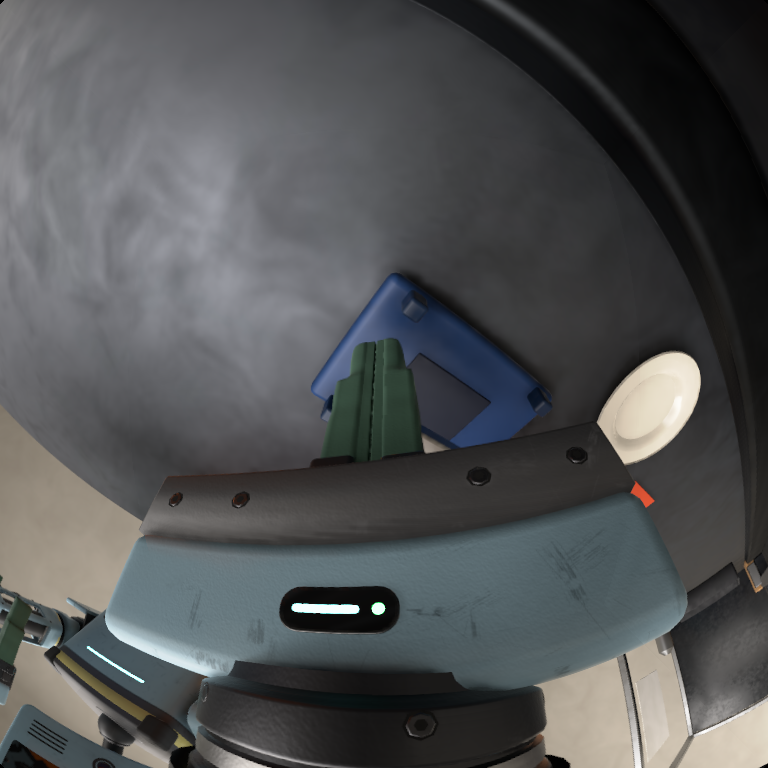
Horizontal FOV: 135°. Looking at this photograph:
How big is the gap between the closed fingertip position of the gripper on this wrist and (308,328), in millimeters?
56

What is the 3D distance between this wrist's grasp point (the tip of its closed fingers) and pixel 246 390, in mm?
110

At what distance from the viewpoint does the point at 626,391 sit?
182 millimetres

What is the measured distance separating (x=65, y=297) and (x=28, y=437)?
3.37 m

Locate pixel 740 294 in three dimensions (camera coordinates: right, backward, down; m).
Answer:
(0.217, -0.106, -0.055)

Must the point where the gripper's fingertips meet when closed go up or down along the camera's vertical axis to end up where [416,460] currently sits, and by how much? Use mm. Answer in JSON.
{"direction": "down", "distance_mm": 27}

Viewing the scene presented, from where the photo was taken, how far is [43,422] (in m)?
0.26

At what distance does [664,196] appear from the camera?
0.318 feet

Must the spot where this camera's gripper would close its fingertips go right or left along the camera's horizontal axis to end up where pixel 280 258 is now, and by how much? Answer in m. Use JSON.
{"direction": "left", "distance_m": 0.054}

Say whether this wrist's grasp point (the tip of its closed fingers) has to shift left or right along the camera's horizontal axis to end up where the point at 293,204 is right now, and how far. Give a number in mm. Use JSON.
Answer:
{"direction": "left", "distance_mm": 44}

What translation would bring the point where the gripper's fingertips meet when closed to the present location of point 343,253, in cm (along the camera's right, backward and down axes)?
(-1.9, -0.6, -5.6)

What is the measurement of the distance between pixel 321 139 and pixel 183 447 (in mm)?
260

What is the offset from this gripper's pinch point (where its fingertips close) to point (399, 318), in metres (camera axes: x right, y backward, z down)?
(0.010, -0.012, -0.022)

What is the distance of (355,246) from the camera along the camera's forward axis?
15.6 cm

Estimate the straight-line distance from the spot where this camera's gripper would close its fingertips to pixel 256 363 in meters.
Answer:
0.09

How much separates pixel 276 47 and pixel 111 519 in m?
3.14

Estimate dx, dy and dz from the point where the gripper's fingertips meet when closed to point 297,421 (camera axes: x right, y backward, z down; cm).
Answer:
(-5.9, -6.9, 3.8)

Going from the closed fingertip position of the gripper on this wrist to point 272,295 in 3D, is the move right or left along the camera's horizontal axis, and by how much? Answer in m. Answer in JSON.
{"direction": "left", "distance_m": 0.061}

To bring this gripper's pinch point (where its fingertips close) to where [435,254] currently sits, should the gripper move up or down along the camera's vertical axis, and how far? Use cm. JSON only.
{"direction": "up", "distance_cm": 5.5}

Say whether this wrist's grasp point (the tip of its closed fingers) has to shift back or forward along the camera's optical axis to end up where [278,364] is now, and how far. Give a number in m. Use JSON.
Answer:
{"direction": "forward", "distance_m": 0.045}
